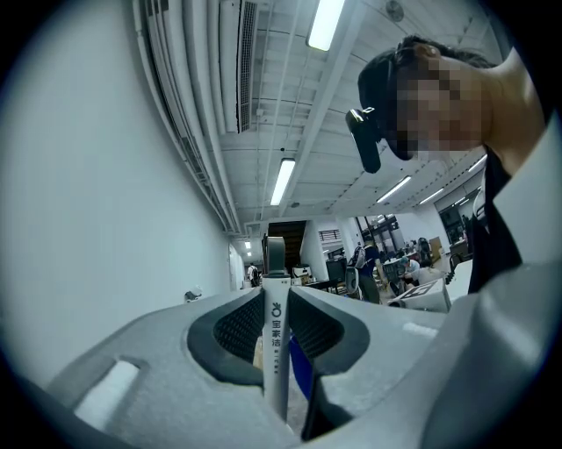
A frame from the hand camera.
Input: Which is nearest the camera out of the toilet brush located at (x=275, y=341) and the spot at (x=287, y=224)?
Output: That's the toilet brush located at (x=275, y=341).
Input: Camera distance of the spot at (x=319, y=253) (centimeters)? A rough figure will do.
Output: The camera is 370 cm from the spot at (x=319, y=253).
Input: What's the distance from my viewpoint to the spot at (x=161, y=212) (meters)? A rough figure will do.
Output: Depth: 1.02 m.
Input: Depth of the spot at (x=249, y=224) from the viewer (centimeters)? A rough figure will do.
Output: About 356 cm from the camera.
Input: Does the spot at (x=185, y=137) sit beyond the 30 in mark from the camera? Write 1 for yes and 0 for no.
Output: 1
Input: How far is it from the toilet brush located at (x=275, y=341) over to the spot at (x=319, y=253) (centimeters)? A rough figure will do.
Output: ~390 cm
